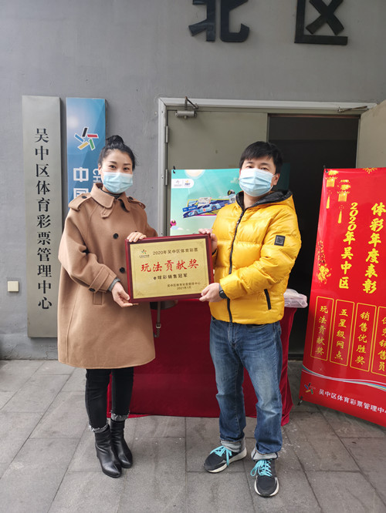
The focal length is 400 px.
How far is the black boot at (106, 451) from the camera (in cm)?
211.0
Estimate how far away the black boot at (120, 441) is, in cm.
218.5
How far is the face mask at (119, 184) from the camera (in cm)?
187.0
